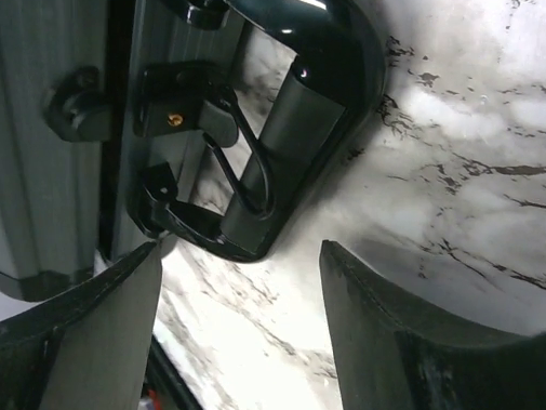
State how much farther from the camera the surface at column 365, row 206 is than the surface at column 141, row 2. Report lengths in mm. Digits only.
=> 25
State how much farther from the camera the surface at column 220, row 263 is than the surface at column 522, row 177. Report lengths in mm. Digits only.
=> 154
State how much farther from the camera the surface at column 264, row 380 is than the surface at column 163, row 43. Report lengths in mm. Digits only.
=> 114
